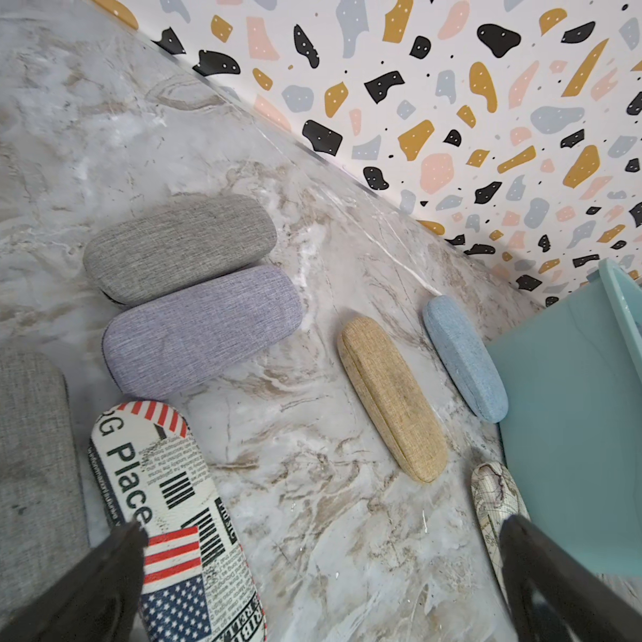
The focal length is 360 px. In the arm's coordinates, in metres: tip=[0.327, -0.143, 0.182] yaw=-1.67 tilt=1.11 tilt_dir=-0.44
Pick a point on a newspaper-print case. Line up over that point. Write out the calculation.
Newspaper-print case: pixel (199, 598)
Going straight down, the gripper lands at: (175, 550)
Offset right in the picture ≈ 0.018 m
Offset up in the picture ≈ -0.021 m
Picture right, in the arm's axes = (cos(yaw), sin(yaw)) = (cos(-1.67), sin(-1.67)) = (-0.099, -0.995)
Picture up, in the arm's axes = (-sin(yaw), cos(yaw)) = (0.995, -0.099)
Move = offset right * picture right + offset up * picture up = 0.018 * (-0.099, -0.995) + (-0.021) * (0.995, -0.099) = (-0.023, -0.016) m
Goal = tip + move = (0.327, -0.143) + (-0.023, -0.016) = (0.304, -0.159) m
Distance to move = sqrt((-0.023)^2 + (-0.016)^2) = 0.028 m
Lined up to begin with (within 0.02 m)? 0.028 >= 0.02, so no
